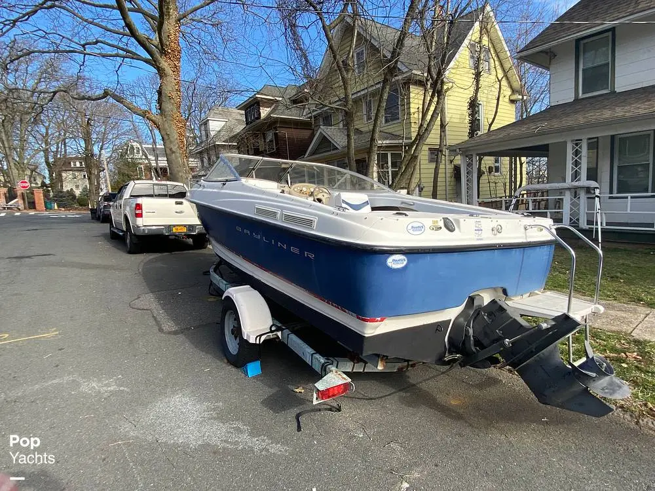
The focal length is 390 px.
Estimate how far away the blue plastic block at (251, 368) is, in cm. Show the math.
Endpoints: (241, 369), (261, 363)
Real size ≈ 18.6 cm
Apparent size = √((261 − 241)² + (369 − 363)²) = 21 px
Distance from the camera = focal length × real size / apparent size = 390 × 18.6 / 21 = 345.4 cm
